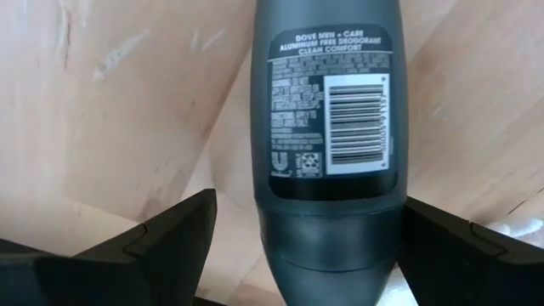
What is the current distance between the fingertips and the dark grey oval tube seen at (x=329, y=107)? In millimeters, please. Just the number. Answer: 56
